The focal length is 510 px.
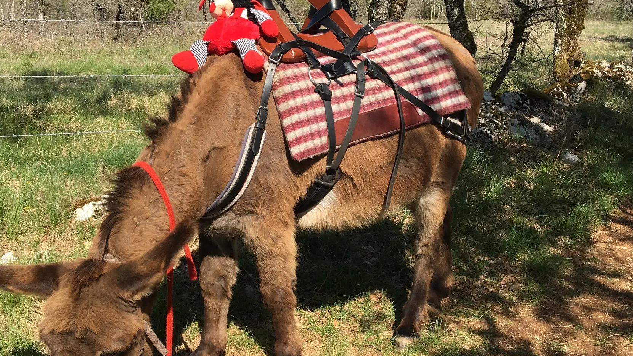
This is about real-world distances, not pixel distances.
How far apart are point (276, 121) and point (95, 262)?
1144 millimetres

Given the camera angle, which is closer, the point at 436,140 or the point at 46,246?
the point at 436,140

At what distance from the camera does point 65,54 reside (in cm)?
1064

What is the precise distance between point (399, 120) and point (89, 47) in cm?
1085

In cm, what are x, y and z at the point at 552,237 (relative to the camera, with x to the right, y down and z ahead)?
(224, 57, 483)

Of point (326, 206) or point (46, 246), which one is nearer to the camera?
point (326, 206)

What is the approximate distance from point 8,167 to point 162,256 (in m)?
3.70

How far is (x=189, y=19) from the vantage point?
57.8 ft

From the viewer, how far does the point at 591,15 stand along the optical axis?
22337 mm

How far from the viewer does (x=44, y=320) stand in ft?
6.74

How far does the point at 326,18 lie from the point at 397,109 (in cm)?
77

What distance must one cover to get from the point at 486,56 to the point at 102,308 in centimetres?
686

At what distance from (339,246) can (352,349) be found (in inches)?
45.6

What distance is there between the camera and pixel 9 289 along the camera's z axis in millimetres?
2097

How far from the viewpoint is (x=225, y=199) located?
2.53 m

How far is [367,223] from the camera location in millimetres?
3313

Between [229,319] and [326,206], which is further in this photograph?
[229,319]

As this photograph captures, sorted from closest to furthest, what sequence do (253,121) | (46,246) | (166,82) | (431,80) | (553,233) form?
(253,121) < (431,80) < (46,246) < (553,233) < (166,82)

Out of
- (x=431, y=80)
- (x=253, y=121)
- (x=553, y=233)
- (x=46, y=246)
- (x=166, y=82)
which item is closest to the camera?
(x=253, y=121)

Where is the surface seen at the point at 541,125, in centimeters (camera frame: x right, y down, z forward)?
(296, -68, 668)

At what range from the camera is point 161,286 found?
12.5 ft

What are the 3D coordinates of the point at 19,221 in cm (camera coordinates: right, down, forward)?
(-243, 36, 410)

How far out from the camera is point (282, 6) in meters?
7.61
